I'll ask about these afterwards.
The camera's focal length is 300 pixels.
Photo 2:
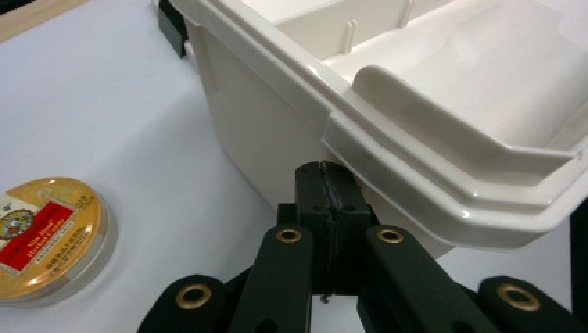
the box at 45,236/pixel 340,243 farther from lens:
box at 45,236
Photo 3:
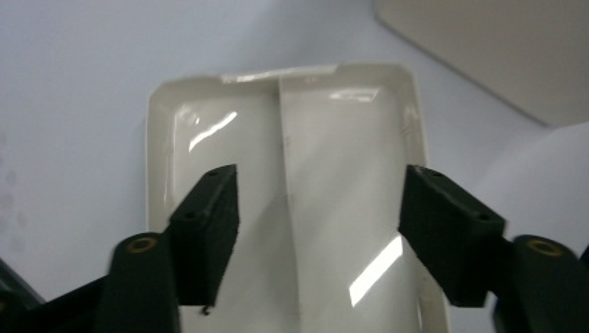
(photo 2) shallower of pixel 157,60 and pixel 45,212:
pixel 45,212
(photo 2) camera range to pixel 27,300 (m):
0.149
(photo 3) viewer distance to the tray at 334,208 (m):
0.213
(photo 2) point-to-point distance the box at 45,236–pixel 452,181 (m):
0.195
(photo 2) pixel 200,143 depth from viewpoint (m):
0.235
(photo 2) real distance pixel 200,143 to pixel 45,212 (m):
0.105
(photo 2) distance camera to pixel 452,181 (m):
0.070
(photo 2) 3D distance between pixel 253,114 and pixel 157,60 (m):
0.190
